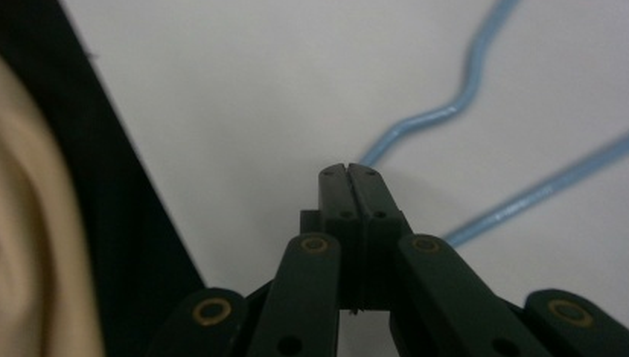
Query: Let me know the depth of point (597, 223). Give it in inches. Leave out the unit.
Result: 5
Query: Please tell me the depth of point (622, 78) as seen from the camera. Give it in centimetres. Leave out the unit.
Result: 13
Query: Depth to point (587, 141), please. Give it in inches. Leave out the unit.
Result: 5
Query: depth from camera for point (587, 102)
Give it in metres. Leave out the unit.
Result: 0.13
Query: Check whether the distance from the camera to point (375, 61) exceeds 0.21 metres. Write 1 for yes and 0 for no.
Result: 0
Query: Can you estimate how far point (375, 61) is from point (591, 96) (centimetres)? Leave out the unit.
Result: 9
